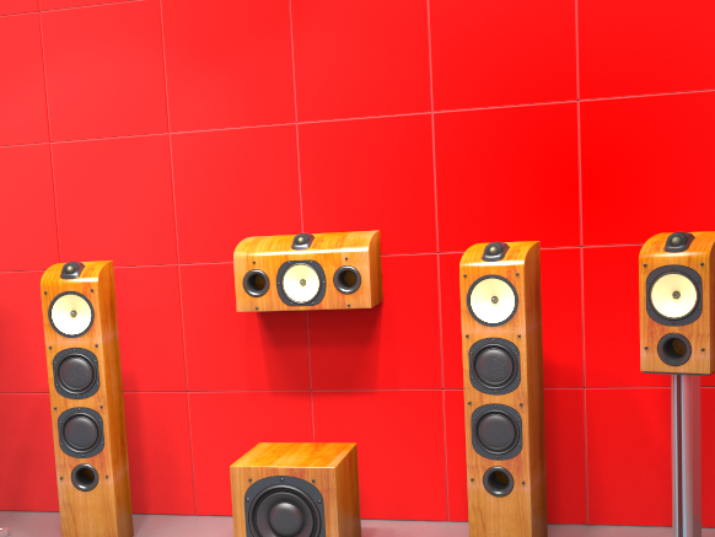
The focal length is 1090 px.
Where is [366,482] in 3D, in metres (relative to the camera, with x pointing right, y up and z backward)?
(0.04, -0.81, -4.09)

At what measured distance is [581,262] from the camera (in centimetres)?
388

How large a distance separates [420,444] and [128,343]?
3.98ft

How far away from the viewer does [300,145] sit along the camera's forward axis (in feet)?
13.3

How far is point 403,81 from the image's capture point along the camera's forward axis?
3958 millimetres

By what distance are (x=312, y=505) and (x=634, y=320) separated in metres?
1.30

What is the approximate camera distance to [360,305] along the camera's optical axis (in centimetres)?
381

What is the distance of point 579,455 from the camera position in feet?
12.9

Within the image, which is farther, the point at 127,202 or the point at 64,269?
the point at 127,202

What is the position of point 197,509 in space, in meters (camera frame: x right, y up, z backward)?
(-0.63, -0.95, -4.24)

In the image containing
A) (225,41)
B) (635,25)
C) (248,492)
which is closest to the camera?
(248,492)

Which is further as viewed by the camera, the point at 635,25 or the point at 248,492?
the point at 635,25

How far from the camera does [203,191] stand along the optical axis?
13.6 ft

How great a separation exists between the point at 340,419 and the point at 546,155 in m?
1.21

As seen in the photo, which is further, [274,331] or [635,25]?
[274,331]

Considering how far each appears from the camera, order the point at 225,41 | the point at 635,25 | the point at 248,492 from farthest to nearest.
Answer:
the point at 225,41
the point at 635,25
the point at 248,492

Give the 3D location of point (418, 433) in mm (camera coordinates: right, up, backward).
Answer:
(225, -611, -4038)

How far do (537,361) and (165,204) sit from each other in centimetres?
156

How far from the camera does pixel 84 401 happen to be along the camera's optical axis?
12.2 ft

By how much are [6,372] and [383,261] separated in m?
1.63

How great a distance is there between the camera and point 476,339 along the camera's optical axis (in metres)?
3.45

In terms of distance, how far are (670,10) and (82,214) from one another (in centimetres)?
225

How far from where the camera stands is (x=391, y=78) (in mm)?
3968
